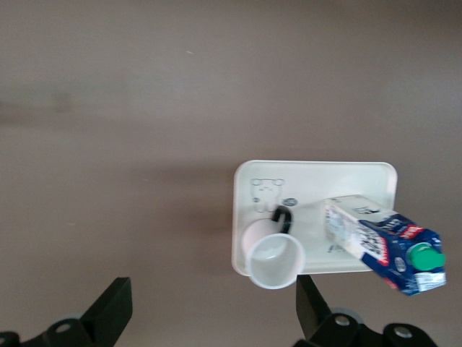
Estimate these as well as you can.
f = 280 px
Operator: how much do we shift the wrist sideways to center the fingers on the cup
A rough figure will do.
Robot: 85 mm right.
Operator: How far is it, along the gripper's heading, from the fingertips to the cup? A rough figure will do.
Robot: Roughly 355 mm.
